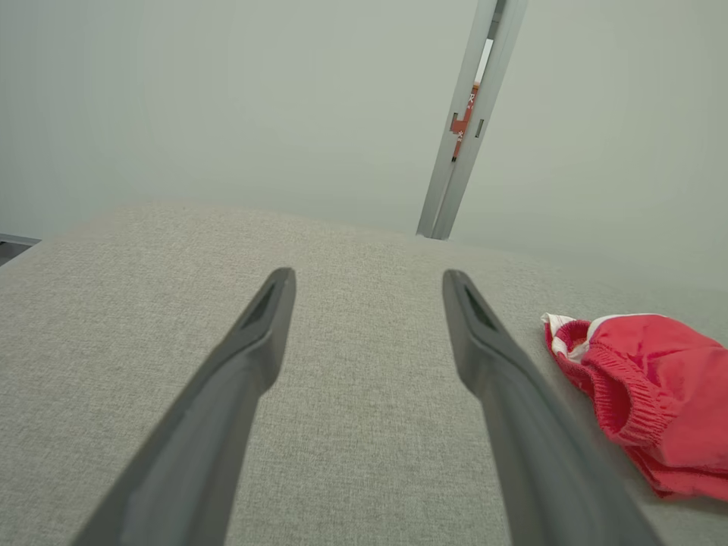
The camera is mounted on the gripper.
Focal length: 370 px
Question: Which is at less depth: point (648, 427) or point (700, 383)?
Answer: Point (648, 427).

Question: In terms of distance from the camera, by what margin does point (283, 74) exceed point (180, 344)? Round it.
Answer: Approximately 40 cm.

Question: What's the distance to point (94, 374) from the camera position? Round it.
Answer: Approximately 23 cm.

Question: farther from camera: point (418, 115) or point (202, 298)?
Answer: Point (418, 115).

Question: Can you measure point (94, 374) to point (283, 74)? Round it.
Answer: Approximately 61 cm.

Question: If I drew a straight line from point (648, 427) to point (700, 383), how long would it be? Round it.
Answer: Approximately 7 cm.

